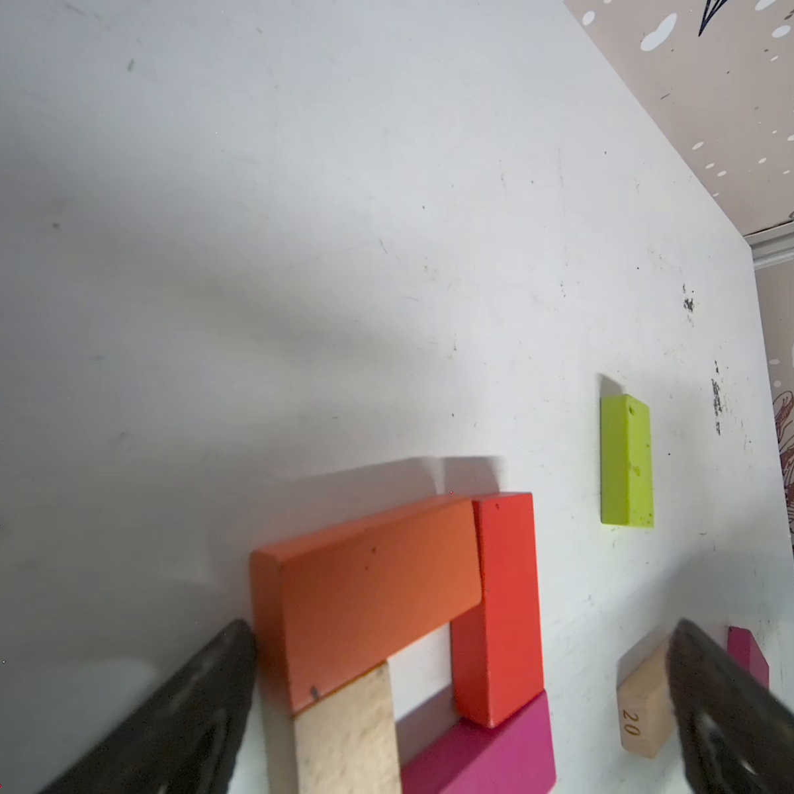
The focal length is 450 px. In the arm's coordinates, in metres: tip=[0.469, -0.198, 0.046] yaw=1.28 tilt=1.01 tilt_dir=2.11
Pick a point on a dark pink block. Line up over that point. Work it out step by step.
Dark pink block: at (501, 759)
Going straight down, the gripper lands at: (395, 621)
Gap right in the image ~ 0.041 m
Gap up in the image ~ -0.042 m
Image right, in the arm's axes = (cos(yaw), sin(yaw)) = (cos(1.28), sin(1.28)) = (0.287, 0.958)
Image up, in the arm's axes = (-sin(yaw), cos(yaw)) = (-0.958, 0.287)
Move = gap right * image right + gap up * image up = 0.041 * (0.287, 0.958) + (-0.042) * (-0.958, 0.287) = (0.052, 0.027) m
Target = tip + move = (0.469, -0.198) + (0.052, 0.027) = (0.521, -0.171) m
Length of the move = sqrt(0.052**2 + 0.027**2) = 0.059 m
Lined up before the move (within 0.02 m)? 0.059 >= 0.02, so no
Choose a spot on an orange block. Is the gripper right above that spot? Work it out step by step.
Orange block: at (355, 588)
Going straight down, the gripper lands at: (395, 621)
Gap right in the image ~ -0.012 m
Gap up in the image ~ 0.009 m
Image right, in the arm's axes = (cos(yaw), sin(yaw)) = (cos(1.28), sin(1.28)) = (0.287, 0.958)
Image up, in the arm's axes = (-sin(yaw), cos(yaw)) = (-0.958, 0.287)
Move = gap right * image right + gap up * image up = -0.012 * (0.287, 0.958) + 0.009 * (-0.958, 0.287) = (-0.012, -0.009) m
Target = tip + move = (0.469, -0.198) + (-0.012, -0.009) = (0.457, -0.207) m
Length of the move = sqrt((-0.012)**2 + (-0.009)**2) = 0.015 m
Lined up (within 0.02 m)? 0.015 < 0.02, so yes
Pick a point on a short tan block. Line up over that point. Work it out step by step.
Short tan block: at (646, 718)
Going straight down, the gripper lands at: (395, 621)
Gap right in the image ~ 0.148 m
Gap up in the image ~ -0.065 m
Image right, in the arm's axes = (cos(yaw), sin(yaw)) = (cos(1.28), sin(1.28)) = (0.287, 0.958)
Image up, in the arm's axes = (-sin(yaw), cos(yaw)) = (-0.958, 0.287)
Move = gap right * image right + gap up * image up = 0.148 * (0.287, 0.958) + (-0.065) * (-0.958, 0.287) = (0.105, 0.123) m
Target = tip + move = (0.469, -0.198) + (0.105, 0.123) = (0.574, -0.075) m
Length of the move = sqrt(0.105**2 + 0.123**2) = 0.162 m
Lined up before the move (within 0.02 m)? 0.162 >= 0.02, so no
